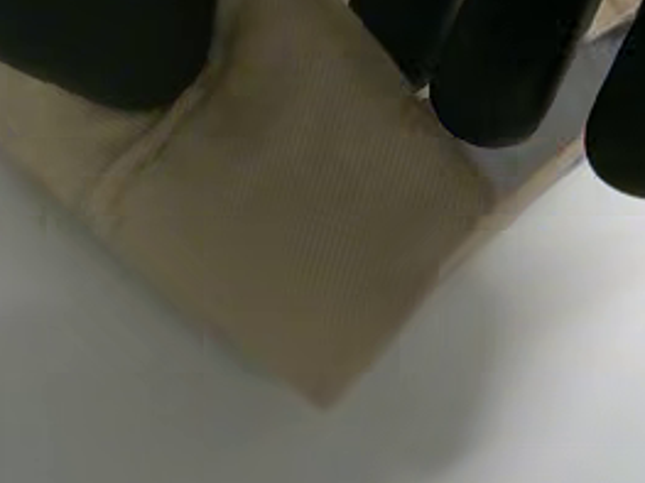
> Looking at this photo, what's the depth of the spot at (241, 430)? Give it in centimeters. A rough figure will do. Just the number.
26
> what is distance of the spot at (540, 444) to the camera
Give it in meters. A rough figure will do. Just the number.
0.29
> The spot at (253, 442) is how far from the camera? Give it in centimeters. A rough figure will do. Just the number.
26
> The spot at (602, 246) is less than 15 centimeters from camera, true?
no
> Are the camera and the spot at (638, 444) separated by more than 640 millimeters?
no
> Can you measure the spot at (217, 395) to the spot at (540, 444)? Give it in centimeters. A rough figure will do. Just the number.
10
